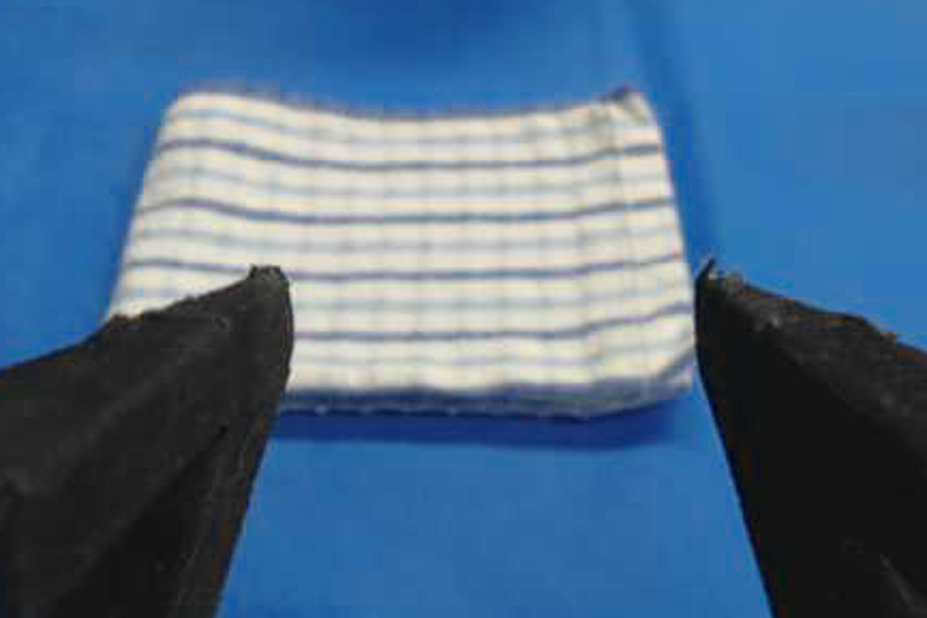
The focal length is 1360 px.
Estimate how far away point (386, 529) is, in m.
0.376
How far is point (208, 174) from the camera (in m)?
0.469
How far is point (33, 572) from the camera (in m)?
0.090
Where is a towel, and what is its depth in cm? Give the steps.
Location: (478, 261)
Edges: (125, 249), (684, 252)
Span in pixels = sqrt((684 - 125)**2 + (252 - 249)**2) = 559 px
Real span ~ 18.2 cm
Depth = focal length * real span / span in pixels = 1360 * 18.2 / 559 = 44.3 cm
